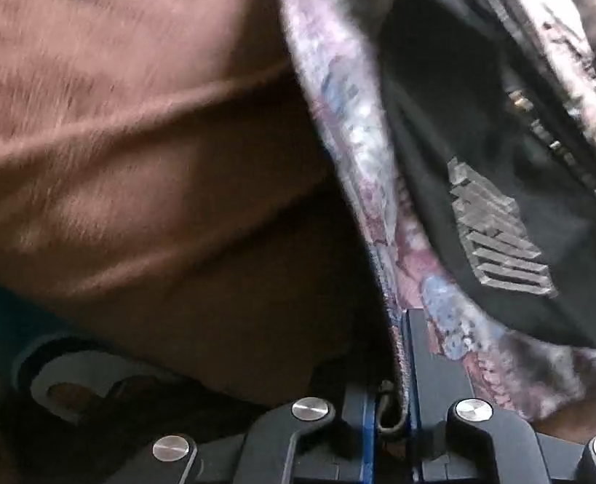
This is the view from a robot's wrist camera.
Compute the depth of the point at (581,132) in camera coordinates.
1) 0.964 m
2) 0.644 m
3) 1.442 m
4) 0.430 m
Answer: 4) 0.430 m
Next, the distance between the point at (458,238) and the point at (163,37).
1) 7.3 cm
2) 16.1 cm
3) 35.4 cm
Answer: 2) 16.1 cm
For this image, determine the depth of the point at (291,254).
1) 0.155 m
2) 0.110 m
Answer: 1) 0.155 m
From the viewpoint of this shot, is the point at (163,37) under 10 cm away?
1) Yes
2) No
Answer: 2) No
